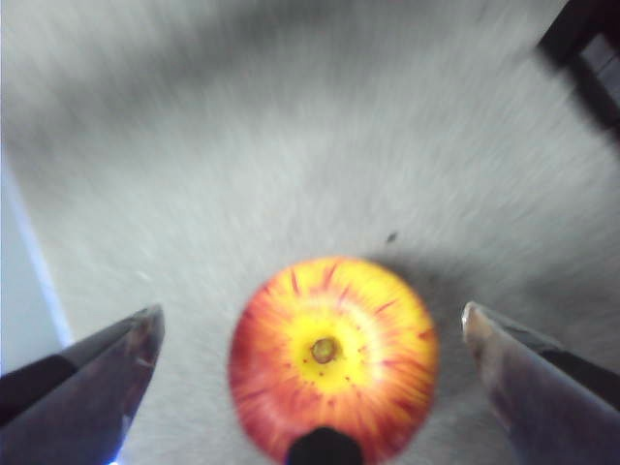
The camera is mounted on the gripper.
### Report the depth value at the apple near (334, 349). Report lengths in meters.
0.126 meters

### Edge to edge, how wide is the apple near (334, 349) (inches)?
2.4 inches

